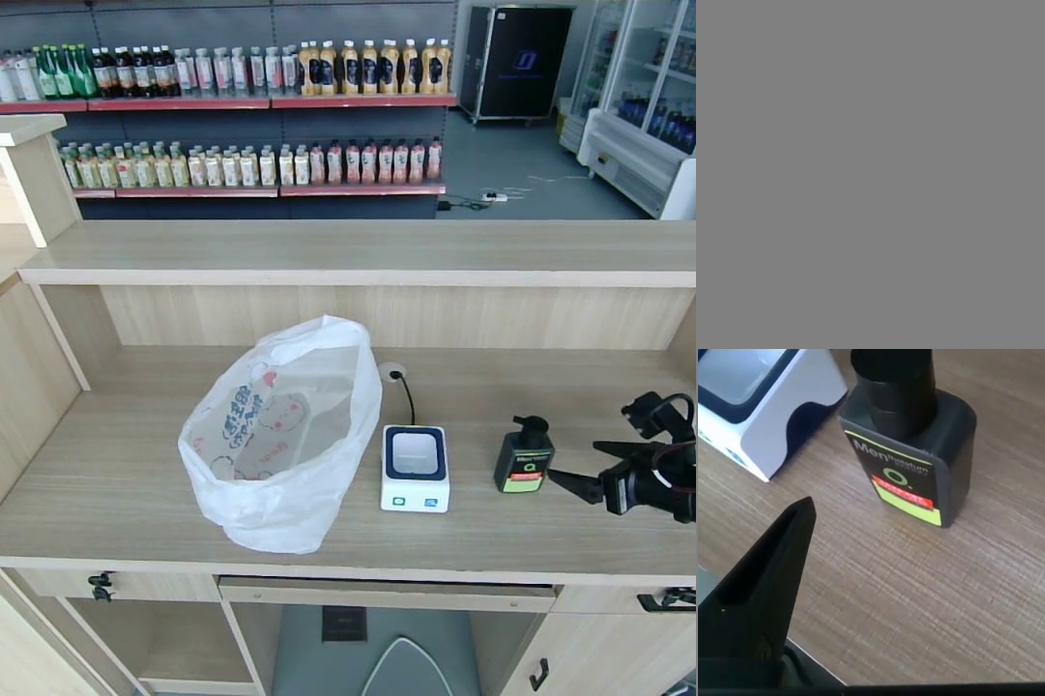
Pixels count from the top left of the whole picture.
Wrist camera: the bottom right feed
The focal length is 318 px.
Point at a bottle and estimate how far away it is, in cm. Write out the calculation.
Pixel: (908, 445)
Opposite edges: (842, 426), (972, 442)
Apparent size = √((972 − 842)² + (442 − 426)²) = 131 px
Real size ≈ 6.2 cm
Depth = focal length × real size / apparent size = 318 × 6.2 / 131 = 15.1 cm
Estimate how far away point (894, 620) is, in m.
0.212
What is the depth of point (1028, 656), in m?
0.194
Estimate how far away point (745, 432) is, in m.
0.212
